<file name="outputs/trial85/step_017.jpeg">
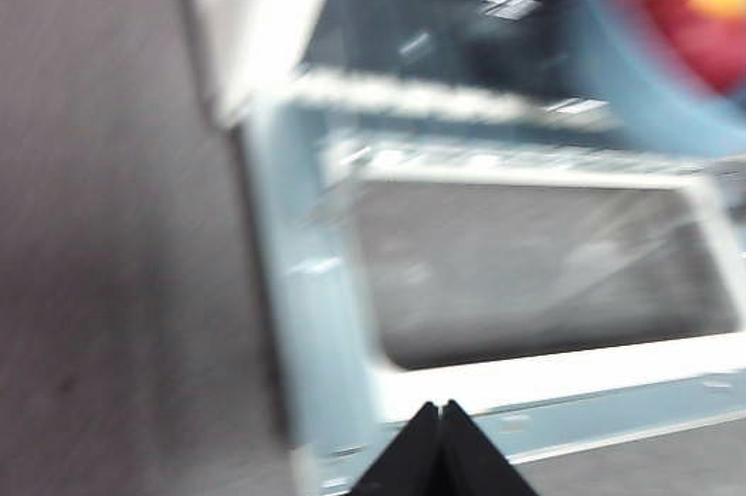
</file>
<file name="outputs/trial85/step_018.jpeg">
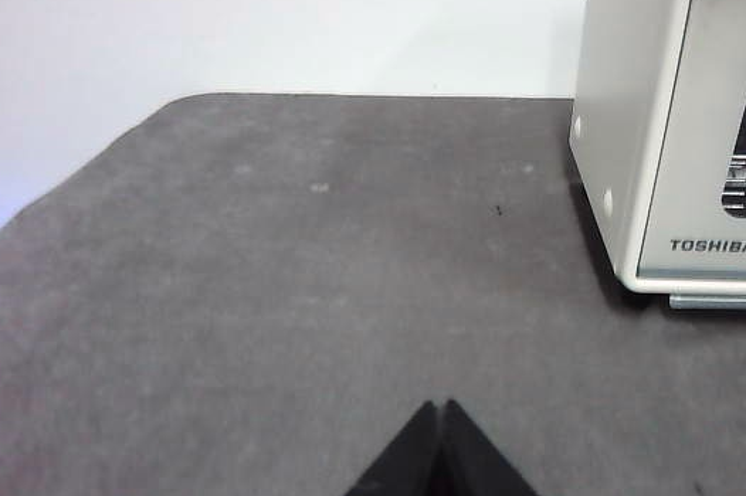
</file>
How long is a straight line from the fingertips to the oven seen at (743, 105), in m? 0.234 meters
